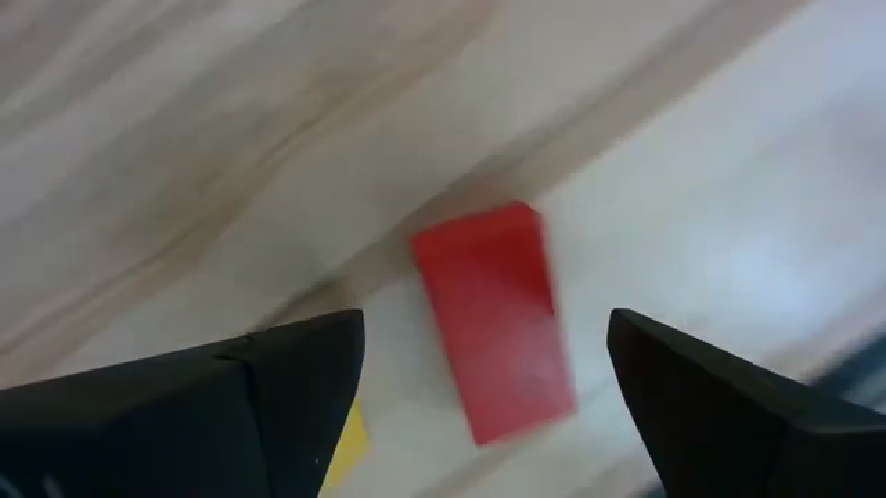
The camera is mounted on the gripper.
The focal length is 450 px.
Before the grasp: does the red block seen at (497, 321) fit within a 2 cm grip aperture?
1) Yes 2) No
2)
